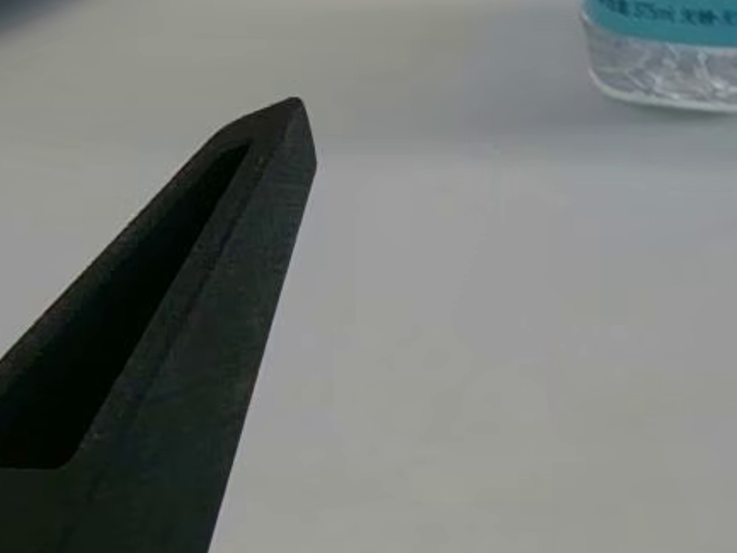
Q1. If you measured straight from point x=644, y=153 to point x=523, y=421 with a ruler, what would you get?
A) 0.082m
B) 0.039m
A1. A

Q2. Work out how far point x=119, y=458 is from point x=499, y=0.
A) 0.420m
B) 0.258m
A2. B

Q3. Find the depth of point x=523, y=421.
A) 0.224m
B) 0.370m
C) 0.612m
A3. A

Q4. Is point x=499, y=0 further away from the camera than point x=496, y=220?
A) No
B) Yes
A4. B

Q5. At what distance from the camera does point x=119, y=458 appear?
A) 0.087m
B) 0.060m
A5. A

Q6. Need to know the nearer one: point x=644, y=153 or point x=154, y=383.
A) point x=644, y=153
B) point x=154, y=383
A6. B

